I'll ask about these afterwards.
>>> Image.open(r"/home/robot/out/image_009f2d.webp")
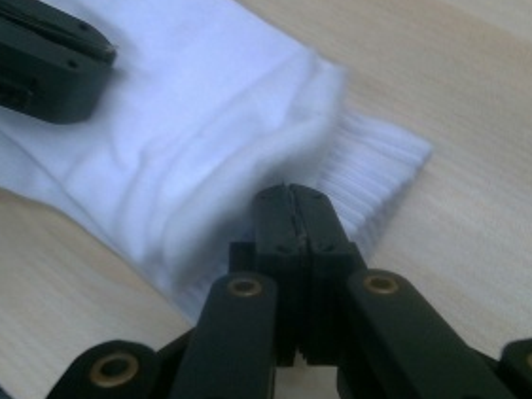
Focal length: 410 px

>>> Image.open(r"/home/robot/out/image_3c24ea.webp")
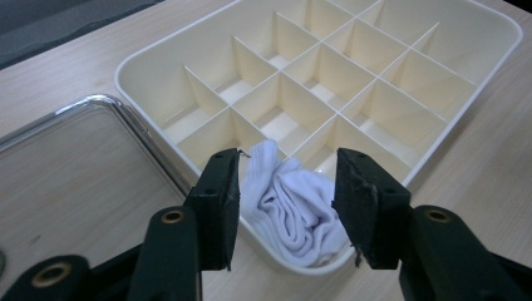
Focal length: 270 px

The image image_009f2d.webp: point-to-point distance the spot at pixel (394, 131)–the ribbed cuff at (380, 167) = 2.6 cm
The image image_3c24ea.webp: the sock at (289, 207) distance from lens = 15.2 cm
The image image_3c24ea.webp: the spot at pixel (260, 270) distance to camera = 20.1 cm
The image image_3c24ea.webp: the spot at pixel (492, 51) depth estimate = 24.2 cm
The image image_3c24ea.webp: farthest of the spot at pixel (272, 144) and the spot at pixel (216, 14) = the spot at pixel (216, 14)
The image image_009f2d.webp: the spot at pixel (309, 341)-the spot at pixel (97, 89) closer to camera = the spot at pixel (309, 341)
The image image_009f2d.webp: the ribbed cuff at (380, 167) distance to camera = 11.7 cm
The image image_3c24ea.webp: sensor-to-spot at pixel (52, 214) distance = 21.6 cm
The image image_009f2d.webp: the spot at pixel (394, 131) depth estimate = 13.6 cm
